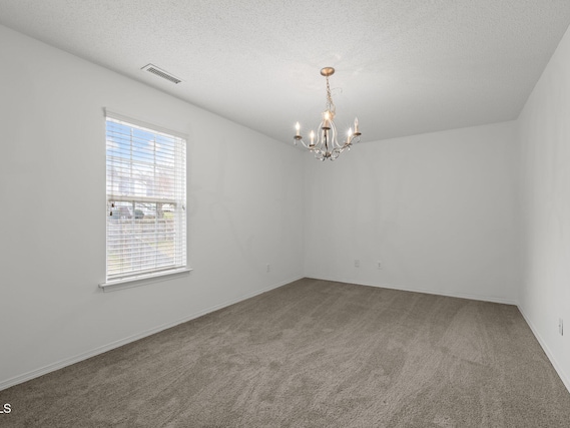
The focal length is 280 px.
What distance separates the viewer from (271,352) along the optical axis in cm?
263

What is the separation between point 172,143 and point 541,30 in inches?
137

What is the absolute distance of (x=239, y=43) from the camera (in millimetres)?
2249

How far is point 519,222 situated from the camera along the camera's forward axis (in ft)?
12.2

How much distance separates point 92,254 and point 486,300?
501cm

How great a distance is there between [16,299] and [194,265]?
162 cm

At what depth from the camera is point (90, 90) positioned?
2.62 metres

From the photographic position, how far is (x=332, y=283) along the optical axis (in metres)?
5.27

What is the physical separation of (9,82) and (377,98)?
3.26 metres

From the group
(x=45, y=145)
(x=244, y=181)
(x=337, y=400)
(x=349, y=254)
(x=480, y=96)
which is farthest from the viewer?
(x=349, y=254)

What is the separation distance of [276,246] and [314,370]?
9.26 feet

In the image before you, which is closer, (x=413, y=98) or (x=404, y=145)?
(x=413, y=98)

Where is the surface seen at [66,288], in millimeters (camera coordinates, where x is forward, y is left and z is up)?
(2474, 1818, -620)

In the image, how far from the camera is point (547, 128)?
2.47 m

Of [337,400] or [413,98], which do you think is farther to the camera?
[413,98]

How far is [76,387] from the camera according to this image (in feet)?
7.05

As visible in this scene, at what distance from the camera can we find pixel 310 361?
2.46 metres

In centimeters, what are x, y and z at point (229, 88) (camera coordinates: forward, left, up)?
(305, 58, 133)

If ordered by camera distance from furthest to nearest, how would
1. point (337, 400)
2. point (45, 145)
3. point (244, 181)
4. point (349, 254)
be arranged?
1. point (349, 254)
2. point (244, 181)
3. point (45, 145)
4. point (337, 400)

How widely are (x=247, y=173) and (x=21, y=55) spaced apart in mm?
2627

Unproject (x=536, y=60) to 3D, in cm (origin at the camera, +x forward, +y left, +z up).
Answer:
(237, -218, 133)

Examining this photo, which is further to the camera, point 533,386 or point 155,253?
point 155,253

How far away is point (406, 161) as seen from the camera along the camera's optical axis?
472 centimetres
